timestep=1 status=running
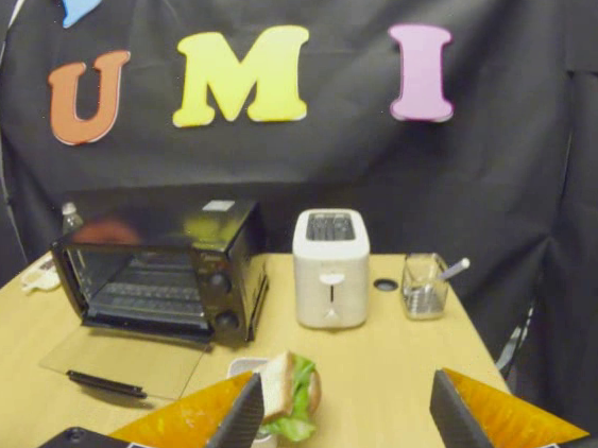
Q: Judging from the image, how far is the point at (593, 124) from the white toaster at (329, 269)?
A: They're about 790 millimeters apart.
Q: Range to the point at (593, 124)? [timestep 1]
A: It's about 583 millimeters away.
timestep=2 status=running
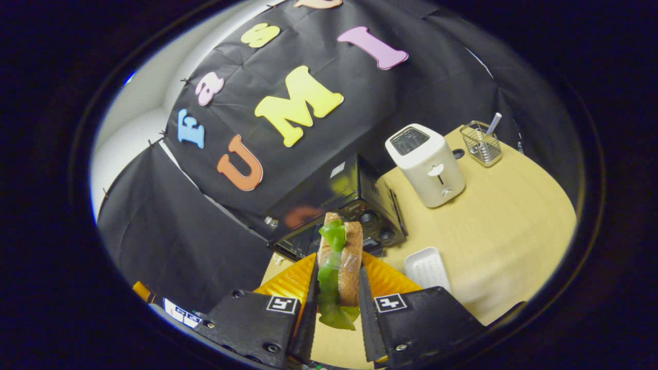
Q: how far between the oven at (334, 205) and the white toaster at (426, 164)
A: It's about 207 millimeters.
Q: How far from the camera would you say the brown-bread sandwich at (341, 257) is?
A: Maybe 110 millimeters.
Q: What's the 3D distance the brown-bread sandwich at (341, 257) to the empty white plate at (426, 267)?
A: About 261 millimeters, straight-line.
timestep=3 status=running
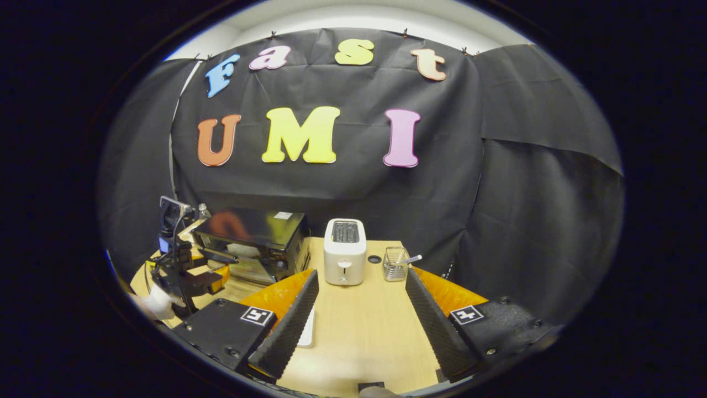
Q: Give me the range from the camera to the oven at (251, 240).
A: It's 380 millimeters away.
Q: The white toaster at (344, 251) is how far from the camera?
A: 448 millimeters, roughly.
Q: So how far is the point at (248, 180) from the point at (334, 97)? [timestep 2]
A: They're about 661 millimeters apart.
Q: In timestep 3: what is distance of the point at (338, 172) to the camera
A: 754 millimeters or so.
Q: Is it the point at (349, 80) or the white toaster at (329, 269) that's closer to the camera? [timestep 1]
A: The white toaster at (329, 269), it seems.
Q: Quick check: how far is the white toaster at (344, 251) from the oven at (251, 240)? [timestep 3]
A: The distance is about 244 millimeters.
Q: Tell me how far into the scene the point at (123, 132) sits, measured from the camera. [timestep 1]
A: It's about 831 millimeters away.
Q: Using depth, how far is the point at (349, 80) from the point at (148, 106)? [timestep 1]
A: Best guess: 535 millimeters.
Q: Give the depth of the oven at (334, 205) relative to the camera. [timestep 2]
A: Somewhere near 317 millimeters.
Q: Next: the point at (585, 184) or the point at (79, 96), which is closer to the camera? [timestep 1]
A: The point at (585, 184) is closer to the camera.
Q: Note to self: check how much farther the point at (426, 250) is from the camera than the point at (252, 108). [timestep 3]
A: Roughly 234 millimeters farther from the camera.
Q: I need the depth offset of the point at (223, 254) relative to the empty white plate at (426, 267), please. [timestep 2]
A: Roughly 518 millimeters farther from the camera.
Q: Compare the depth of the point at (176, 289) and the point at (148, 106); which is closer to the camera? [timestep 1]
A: The point at (176, 289).
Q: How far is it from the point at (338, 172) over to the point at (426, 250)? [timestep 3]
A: roughly 640 millimeters
